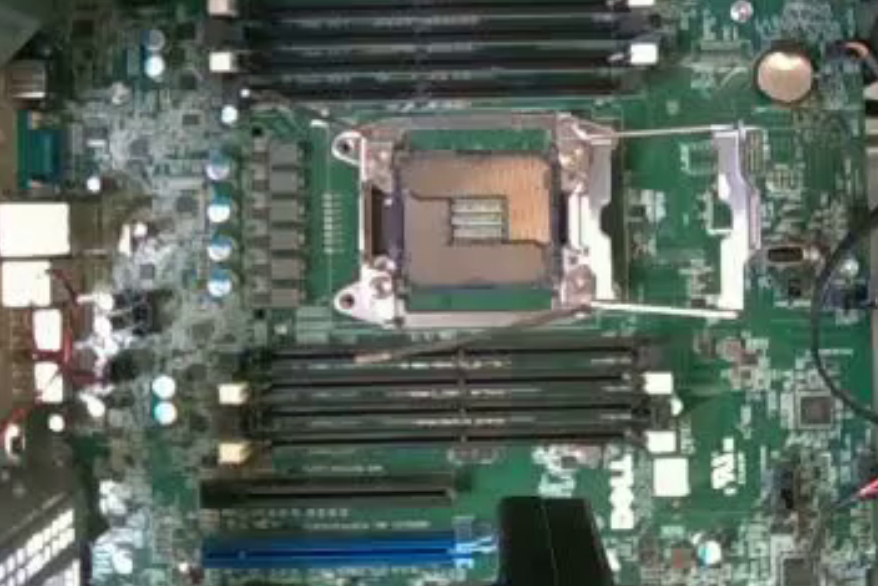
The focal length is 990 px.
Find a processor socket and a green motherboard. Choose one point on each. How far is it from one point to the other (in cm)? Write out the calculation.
Processor socket: pixel (485, 235), depth ≈ 35.6 cm
Green motherboard: pixel (435, 248), depth ≈ 35.5 cm
Difference across the image ≈ 1.9 cm
Depth difference = 35.6 - 35.5 = 0.1 cm
Straight-line distance = √(difference across the image² + depth difference²) = √(1.9² + 0.1²) = 1.9 cm
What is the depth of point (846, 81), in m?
0.358
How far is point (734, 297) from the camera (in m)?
0.307
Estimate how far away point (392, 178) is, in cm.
35.6
